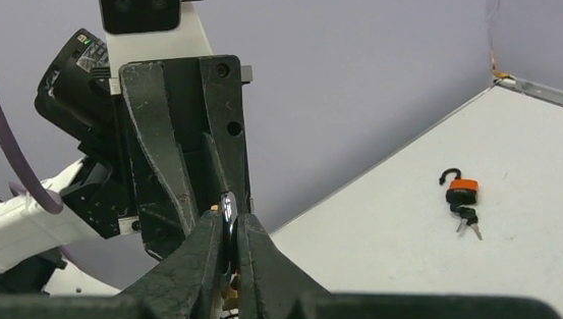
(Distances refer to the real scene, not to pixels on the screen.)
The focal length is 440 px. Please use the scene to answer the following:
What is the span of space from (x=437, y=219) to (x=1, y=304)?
0.78 m

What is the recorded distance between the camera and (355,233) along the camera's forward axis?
79.1 cm

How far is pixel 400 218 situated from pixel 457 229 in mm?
94

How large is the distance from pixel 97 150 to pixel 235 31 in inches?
17.60

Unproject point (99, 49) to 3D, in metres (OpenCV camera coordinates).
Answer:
(-0.123, -0.074, 0.289)

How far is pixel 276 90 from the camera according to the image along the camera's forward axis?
78.8 cm

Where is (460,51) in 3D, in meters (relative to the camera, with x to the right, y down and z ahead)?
(0.362, -0.219, 0.940)

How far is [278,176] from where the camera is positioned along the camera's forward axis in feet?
2.85

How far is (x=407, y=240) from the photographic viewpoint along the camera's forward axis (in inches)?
29.21

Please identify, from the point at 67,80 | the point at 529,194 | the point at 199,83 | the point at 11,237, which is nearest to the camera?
the point at 199,83

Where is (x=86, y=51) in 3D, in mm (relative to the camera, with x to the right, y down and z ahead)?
(-129, -72, 282)

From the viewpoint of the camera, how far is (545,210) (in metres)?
0.70

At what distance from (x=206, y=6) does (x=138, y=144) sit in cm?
50.7

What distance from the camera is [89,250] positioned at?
0.77m

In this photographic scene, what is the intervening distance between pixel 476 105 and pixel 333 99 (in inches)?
12.30

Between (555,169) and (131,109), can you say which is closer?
(131,109)

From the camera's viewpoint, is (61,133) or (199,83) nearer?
(199,83)

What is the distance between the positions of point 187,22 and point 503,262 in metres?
0.59

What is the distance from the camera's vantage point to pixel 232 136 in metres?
0.22

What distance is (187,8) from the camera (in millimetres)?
247

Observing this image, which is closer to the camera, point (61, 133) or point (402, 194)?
point (61, 133)

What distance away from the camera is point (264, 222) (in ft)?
2.96

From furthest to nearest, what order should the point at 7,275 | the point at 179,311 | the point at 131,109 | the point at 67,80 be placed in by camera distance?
the point at 7,275 > the point at 67,80 > the point at 131,109 > the point at 179,311
